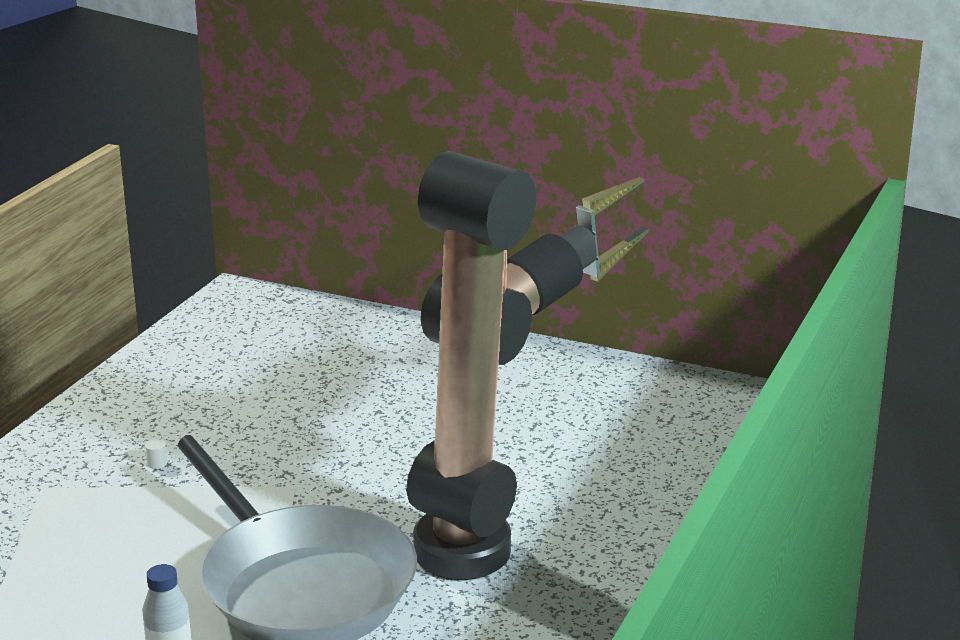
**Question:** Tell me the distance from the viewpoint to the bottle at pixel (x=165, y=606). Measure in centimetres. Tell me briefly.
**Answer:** In this image, the depth of the bottle at pixel (x=165, y=606) is roughly 173 centimeters.

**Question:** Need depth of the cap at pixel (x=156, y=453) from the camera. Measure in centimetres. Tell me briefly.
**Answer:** The cap at pixel (x=156, y=453) has a depth from the camera of 217 centimeters.

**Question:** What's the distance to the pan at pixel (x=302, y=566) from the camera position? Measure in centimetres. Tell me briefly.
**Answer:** The pan at pixel (x=302, y=566) lies at roughly 198 centimeters from the camera.

